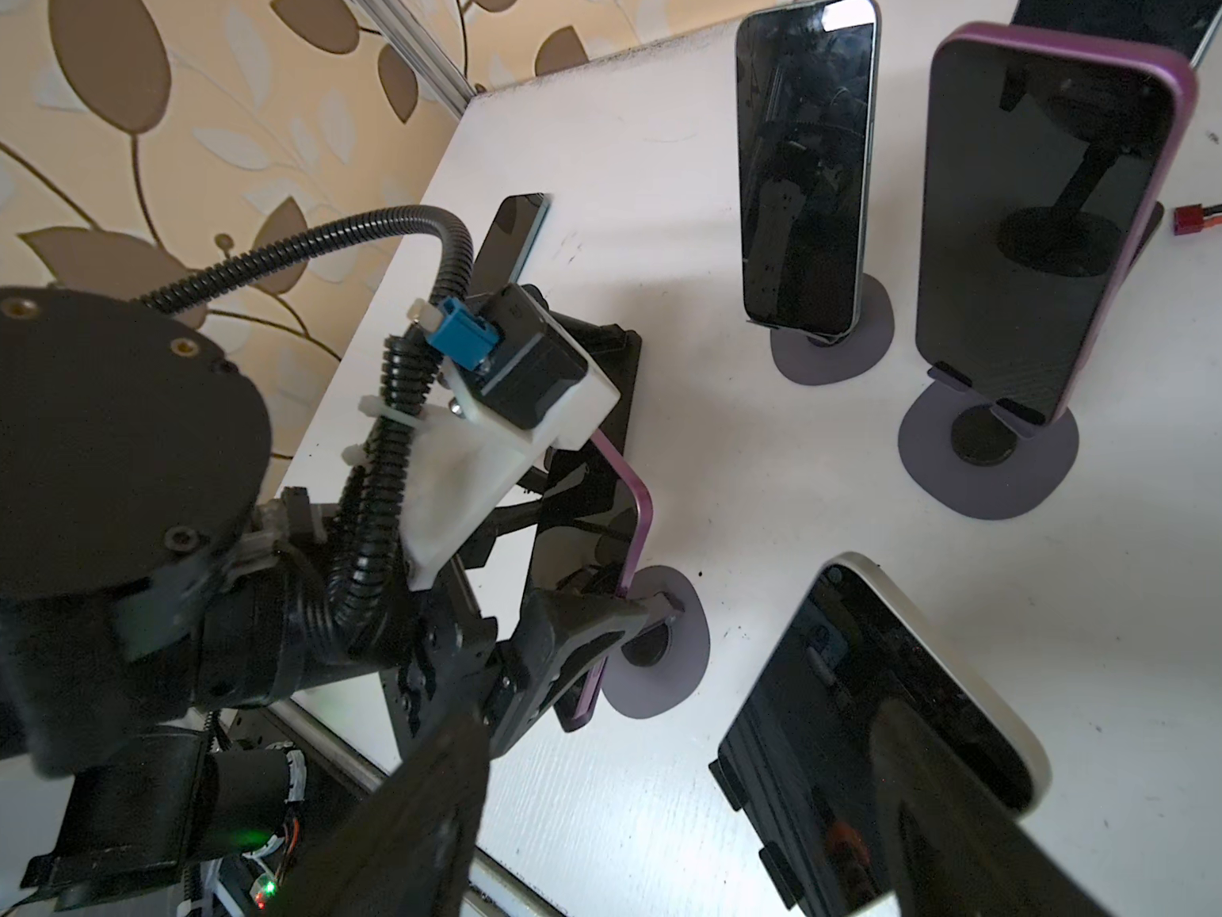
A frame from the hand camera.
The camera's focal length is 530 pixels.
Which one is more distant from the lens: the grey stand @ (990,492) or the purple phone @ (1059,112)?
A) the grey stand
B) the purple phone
A
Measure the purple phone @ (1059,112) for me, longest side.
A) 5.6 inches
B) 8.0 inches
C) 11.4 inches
A
